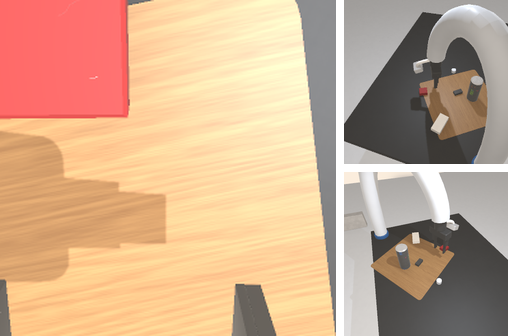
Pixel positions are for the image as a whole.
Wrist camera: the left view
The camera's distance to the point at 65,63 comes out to 12.6 centimeters.
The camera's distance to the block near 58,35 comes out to 12.3 centimeters.
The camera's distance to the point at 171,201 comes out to 16.0 centimeters.
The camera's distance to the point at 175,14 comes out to 14.2 centimeters.
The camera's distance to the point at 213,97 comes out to 15.0 centimeters.
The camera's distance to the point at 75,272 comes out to 16.7 centimeters.
